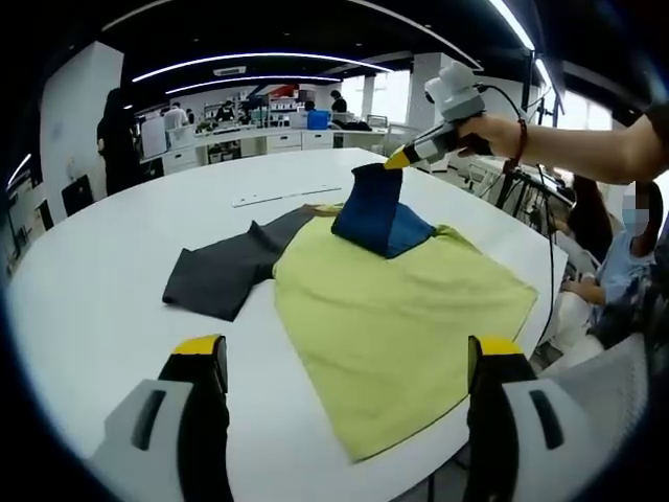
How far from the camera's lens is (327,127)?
2.42 m

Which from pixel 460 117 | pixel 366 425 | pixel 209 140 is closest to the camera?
pixel 366 425

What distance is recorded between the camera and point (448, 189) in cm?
68.0

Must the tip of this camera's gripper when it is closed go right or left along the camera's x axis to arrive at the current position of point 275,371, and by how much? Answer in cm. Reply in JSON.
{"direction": "left", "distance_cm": 6.4}

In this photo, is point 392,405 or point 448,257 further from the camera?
point 448,257

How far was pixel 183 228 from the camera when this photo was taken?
394 mm

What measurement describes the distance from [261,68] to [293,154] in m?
5.58

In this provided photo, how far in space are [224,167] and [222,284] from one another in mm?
786

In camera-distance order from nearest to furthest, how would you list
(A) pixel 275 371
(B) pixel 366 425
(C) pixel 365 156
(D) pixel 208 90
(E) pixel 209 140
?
1. (B) pixel 366 425
2. (A) pixel 275 371
3. (C) pixel 365 156
4. (E) pixel 209 140
5. (D) pixel 208 90

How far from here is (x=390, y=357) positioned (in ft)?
0.65

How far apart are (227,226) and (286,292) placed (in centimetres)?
24.1

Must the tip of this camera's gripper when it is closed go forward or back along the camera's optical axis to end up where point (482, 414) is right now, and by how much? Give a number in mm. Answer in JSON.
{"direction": "back", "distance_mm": 69}

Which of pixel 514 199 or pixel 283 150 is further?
pixel 283 150

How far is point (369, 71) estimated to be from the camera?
4538mm

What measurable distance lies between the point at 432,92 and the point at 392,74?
5.67 metres

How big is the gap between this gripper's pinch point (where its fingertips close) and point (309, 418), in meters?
0.10

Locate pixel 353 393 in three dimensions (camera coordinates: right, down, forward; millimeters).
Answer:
(8, 131, 167)

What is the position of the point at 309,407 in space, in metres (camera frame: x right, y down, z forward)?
(-0.030, 0.139, 0.155)

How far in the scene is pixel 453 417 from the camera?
0.463ft

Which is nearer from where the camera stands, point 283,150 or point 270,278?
point 270,278

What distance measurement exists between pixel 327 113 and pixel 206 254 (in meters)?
2.59

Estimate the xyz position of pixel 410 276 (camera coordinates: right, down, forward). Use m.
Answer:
(0.092, 0.040, 0.299)

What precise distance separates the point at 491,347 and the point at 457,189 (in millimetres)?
736

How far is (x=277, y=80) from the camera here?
4.61 m

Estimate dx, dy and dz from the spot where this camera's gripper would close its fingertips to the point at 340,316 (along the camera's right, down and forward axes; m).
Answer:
(-0.002, 0.026, 0.114)

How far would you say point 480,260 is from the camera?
33.8 centimetres

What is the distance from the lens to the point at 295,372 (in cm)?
18.3
